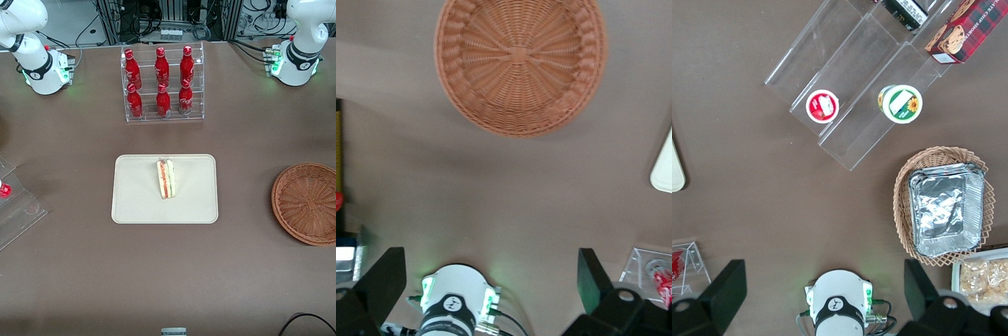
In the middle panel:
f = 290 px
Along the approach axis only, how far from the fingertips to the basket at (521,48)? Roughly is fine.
Counting only the direction the gripper points, the basket at (521,48) is ahead of the jaw tips by 41 cm.
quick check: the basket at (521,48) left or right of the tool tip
To line up with the basket at (521,48), the gripper must shift right.
